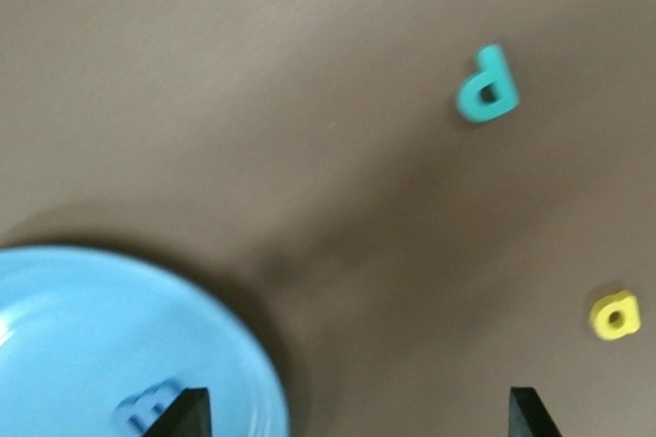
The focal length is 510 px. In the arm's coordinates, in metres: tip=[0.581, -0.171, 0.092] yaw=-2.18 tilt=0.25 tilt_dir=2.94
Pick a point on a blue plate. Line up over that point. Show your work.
Blue plate: at (89, 338)
Going straight down, the gripper lands at: (352, 269)
Error right in the image ≈ -0.130 m
Error up in the image ≈ -0.026 m
Image right, in the arm's axes = (cos(yaw), sin(yaw)) = (cos(-2.18), sin(-2.18)) = (-0.572, -0.820)
Image up, in the arm's axes = (-sin(yaw), cos(yaw)) = (0.820, -0.572)
Move = error right × image right + error up × image up = -0.130 × (-0.572, -0.820) + (-0.026) × (0.820, -0.572) = (0.053, 0.121) m
Target = tip + move = (0.581, -0.171) + (0.053, 0.121) = (0.634, -0.050) m
Distance to move = √(0.053² + 0.121²) = 0.132 m
Already lined up (within 0.02 m)? 0.132 ≥ 0.02, so no
